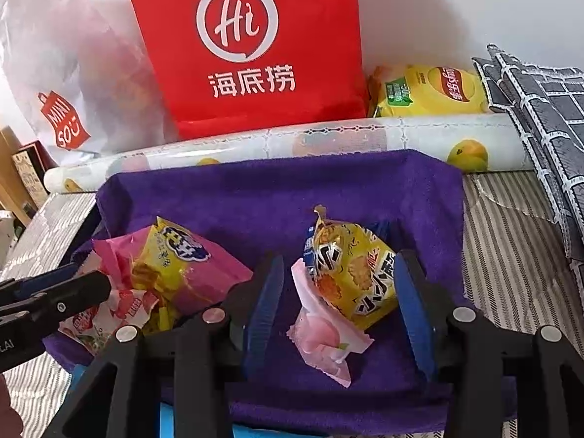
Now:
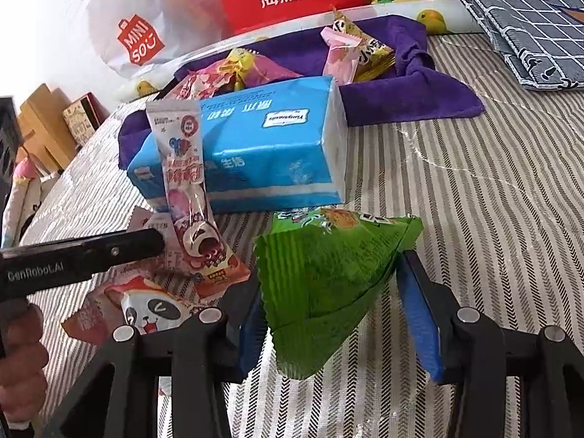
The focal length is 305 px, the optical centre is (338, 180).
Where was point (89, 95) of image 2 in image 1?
[37, 145]
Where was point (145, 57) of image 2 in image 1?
[71, 144]
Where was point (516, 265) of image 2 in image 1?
out of view
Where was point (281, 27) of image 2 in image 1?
[238, 142]
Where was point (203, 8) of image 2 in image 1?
[139, 82]
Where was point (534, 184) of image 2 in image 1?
out of view
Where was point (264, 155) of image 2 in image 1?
out of view
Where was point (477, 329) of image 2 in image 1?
on the gripper
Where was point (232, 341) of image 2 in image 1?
on the gripper
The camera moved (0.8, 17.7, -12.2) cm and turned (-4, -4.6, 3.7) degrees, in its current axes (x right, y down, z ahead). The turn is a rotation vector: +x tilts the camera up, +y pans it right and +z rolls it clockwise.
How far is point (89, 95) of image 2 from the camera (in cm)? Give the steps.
Same point in image 1: (37, 145)
Lens distortion: too large to triangulate
Depth: about 65.7 cm
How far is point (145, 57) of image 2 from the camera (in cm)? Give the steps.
Same point in image 1: (71, 144)
Lens distortion: too large to triangulate
Depth: about 44.1 cm
